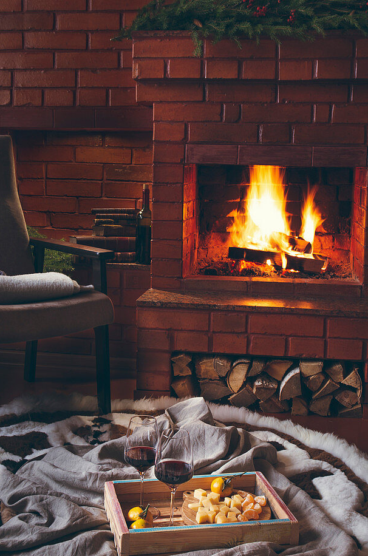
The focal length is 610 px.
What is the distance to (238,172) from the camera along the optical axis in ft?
9.11

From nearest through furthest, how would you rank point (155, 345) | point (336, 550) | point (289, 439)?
point (336, 550), point (289, 439), point (155, 345)

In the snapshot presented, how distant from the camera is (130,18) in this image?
2721mm

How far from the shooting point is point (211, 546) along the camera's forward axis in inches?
50.9

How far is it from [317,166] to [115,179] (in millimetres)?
1050

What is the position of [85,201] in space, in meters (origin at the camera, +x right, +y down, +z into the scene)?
(-0.49, -0.38, 3.04)

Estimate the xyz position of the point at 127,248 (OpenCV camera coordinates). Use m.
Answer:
(-0.26, -0.13, 2.79)

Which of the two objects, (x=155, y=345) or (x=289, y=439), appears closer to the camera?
(x=289, y=439)

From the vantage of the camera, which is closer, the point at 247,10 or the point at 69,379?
the point at 247,10

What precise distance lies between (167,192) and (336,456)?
119 cm

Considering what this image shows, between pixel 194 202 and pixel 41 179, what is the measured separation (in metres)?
0.86

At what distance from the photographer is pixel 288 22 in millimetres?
2238

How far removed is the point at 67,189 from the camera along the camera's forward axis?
3.05 meters

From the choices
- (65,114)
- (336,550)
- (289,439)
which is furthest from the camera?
(65,114)

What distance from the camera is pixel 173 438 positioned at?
1.21 meters

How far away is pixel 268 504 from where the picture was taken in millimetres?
1403

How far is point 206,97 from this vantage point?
7.79 feet

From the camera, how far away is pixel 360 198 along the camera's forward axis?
247cm

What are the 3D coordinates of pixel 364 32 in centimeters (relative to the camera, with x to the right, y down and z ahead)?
(64, -87, 218)

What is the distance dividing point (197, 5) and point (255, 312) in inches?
45.5

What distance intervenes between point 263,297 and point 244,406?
44 cm

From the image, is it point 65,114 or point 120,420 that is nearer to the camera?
point 120,420

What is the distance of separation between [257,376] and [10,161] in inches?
52.7
